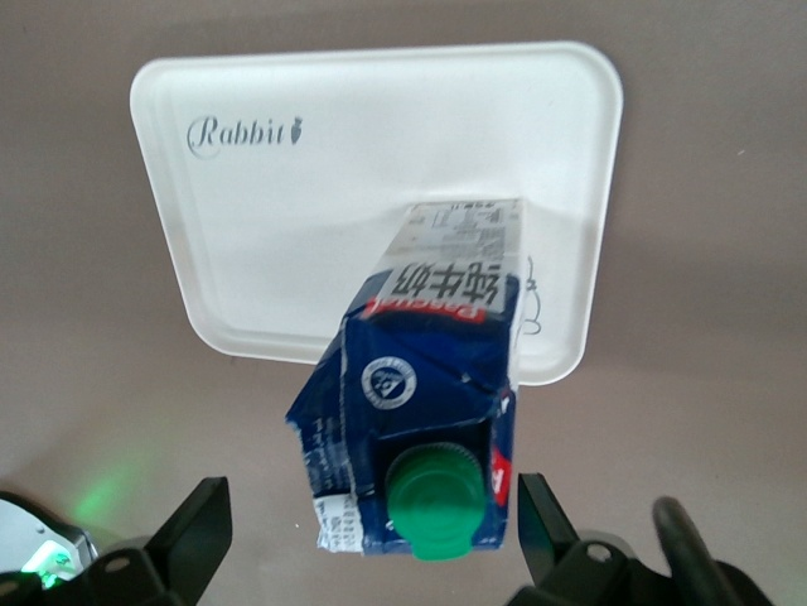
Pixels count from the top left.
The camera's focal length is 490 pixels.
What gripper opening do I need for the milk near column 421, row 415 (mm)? 64 millimeters
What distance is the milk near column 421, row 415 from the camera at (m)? 0.152 meters
